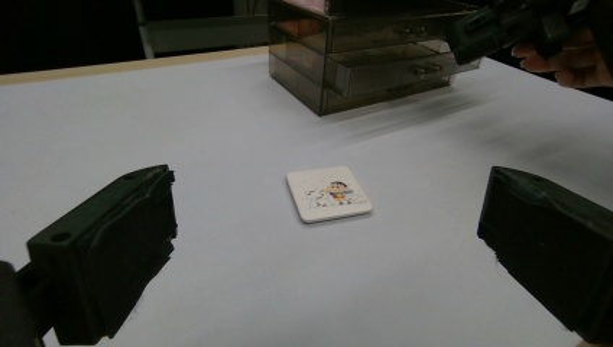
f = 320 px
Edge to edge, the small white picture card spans 0.06 metres.
